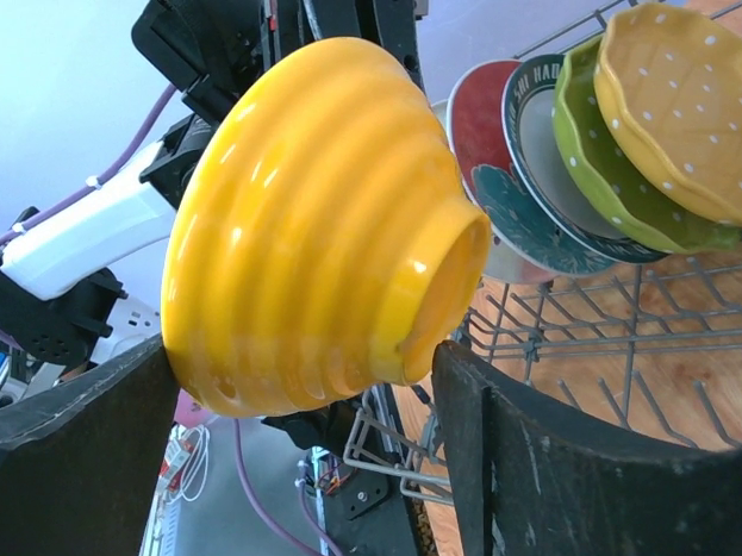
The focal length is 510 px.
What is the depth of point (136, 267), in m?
0.823
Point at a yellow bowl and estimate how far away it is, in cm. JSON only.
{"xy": [329, 241], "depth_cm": 12.4}
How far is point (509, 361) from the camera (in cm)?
53.8
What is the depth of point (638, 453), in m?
0.064
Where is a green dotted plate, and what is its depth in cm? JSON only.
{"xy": [627, 199], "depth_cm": 35.0}
